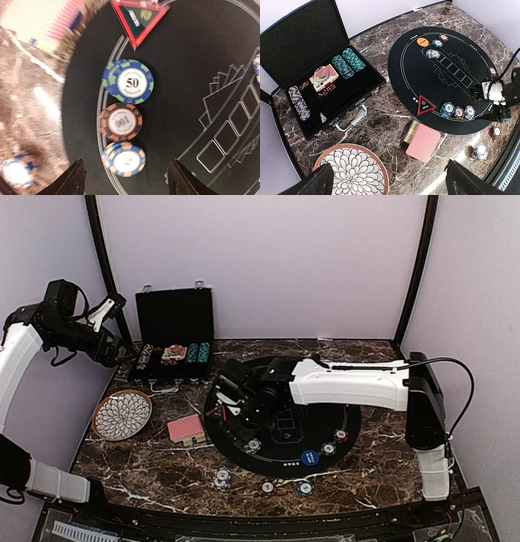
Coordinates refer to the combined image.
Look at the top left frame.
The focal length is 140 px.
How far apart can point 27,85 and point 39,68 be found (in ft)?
0.09

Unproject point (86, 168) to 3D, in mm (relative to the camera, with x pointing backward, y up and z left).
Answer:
(-149, -85, 47)

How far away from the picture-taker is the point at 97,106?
145 mm

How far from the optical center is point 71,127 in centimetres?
14.5

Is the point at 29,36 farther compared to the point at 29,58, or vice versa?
the point at 29,58

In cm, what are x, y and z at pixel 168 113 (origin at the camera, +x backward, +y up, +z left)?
(-15.0, -1.7, -4.7)

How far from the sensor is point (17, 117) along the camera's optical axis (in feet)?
0.47

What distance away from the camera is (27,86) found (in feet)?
0.46

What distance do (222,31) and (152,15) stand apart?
10.5 cm

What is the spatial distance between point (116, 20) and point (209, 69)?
126 millimetres

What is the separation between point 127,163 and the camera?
139mm

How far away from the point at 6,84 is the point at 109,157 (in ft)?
0.54

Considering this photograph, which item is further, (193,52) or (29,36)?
(193,52)

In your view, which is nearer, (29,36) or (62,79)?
(29,36)

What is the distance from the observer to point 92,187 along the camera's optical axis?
15.1cm

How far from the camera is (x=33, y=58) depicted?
0.459 feet

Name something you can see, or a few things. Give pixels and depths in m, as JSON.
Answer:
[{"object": "blue-cream chip", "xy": [124, 159], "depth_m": 0.137}, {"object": "red triangle marker", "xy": [140, 18], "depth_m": 0.138}]

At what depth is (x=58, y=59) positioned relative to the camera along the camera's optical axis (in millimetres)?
142
